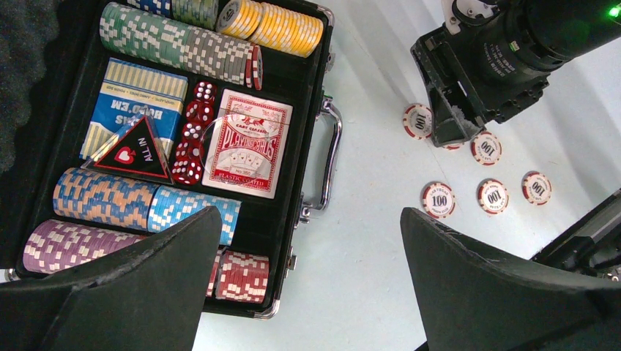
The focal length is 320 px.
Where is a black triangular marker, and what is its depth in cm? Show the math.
Pixel: (132, 157)
Endpoints: (131, 173), (140, 119)
Span in the image = sqrt((140 - 131)**2 + (173 - 119)**2) = 55 px
Physical span ~ 4.6 cm
Depth = focal length * physical span / span in the image = 320 * 4.6 / 55 = 26.8 cm
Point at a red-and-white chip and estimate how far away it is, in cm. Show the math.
Pixel: (535, 183)
Endpoints: (537, 172), (537, 204)
Span in the image = 204 - 172 = 32 px
Physical span ~ 4.0 cm
Depth = focal length * physical span / span in the image = 320 * 4.0 / 32 = 40.0 cm
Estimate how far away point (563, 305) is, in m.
0.052
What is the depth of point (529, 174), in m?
0.384
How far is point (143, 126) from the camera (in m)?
0.262
